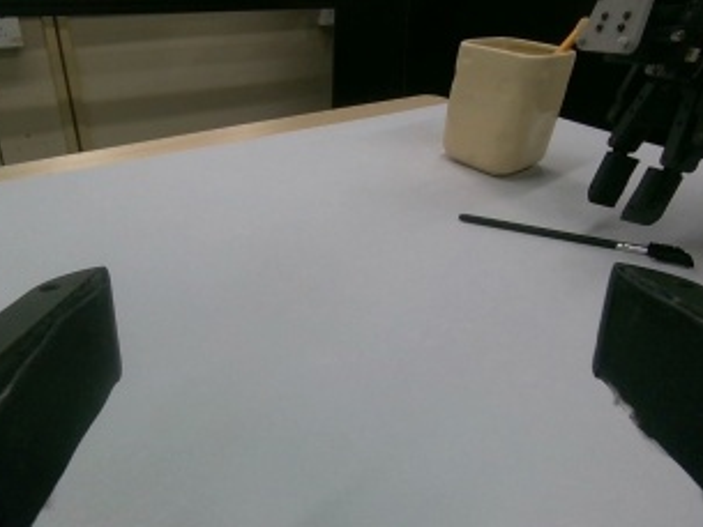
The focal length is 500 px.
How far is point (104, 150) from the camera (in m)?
0.54
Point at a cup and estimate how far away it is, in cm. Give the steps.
Location: (512, 77)
Edges: (450, 94), (556, 116)
Apparent size = √((556 − 450)² + (116 − 94)²) = 108 px
True size ≈ 9.7 cm
Depth = focal length × true size / apparent size = 500 × 9.7 / 108 = 44.9 cm
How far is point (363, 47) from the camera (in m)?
1.44
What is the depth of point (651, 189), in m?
0.34
